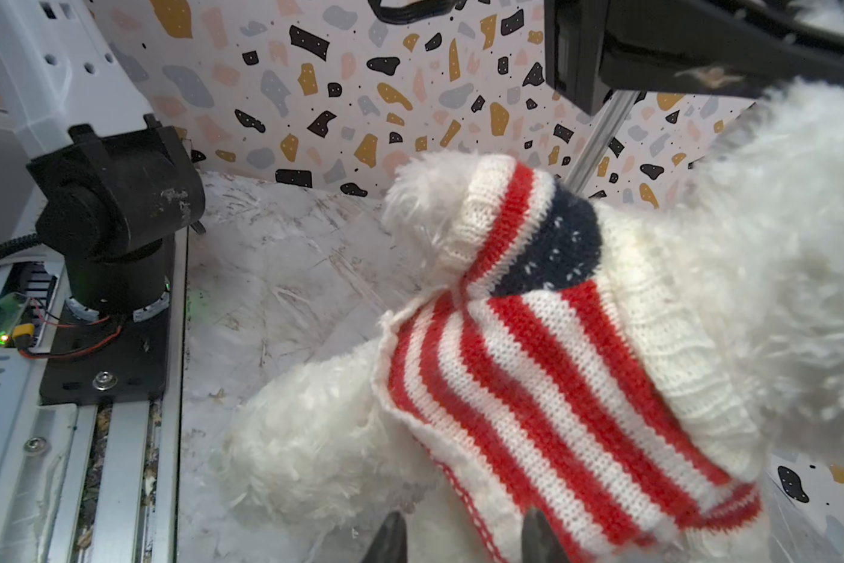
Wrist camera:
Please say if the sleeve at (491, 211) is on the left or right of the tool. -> From what I can see, right.
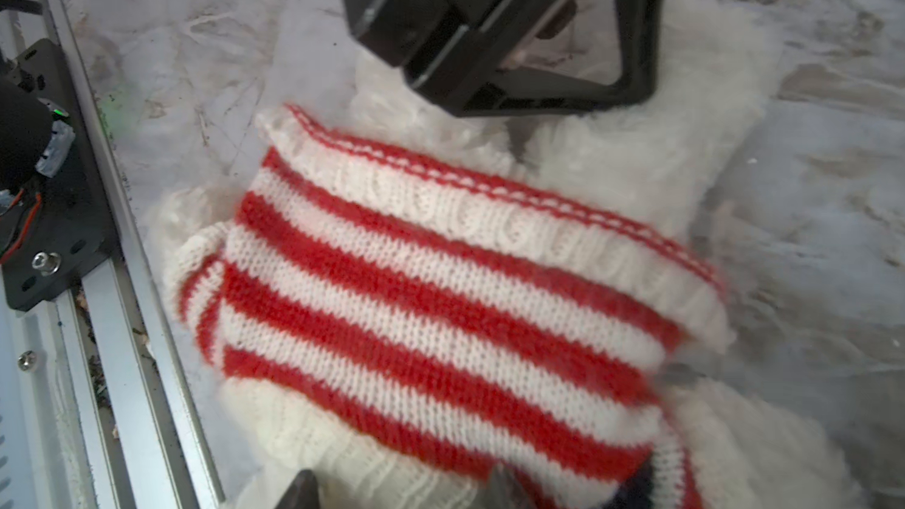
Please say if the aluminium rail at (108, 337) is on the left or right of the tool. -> From what I can see, left.
